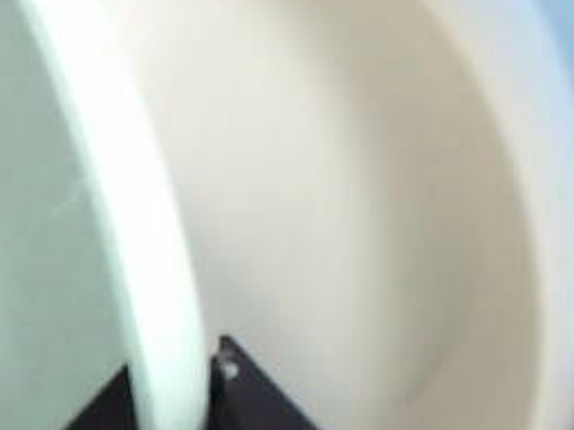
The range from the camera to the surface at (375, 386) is twenty-nine centimetres.
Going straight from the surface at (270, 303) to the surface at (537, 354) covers ten centimetres.
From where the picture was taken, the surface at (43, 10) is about ten centimetres away.
